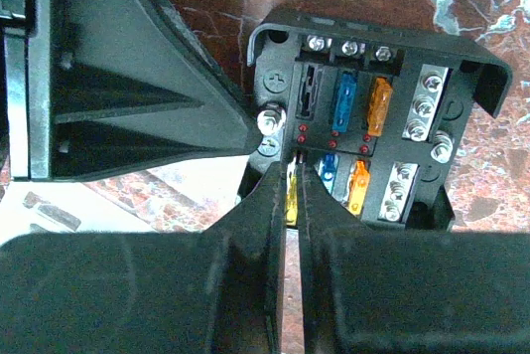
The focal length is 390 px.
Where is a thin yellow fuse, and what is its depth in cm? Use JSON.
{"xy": [383, 90], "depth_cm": 13.3}
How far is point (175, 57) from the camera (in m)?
0.126
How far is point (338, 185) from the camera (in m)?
0.156
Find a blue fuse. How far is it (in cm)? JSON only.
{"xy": [347, 83], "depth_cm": 13.6}
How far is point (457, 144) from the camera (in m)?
0.151
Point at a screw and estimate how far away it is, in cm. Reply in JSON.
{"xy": [383, 54], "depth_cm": 13.7}
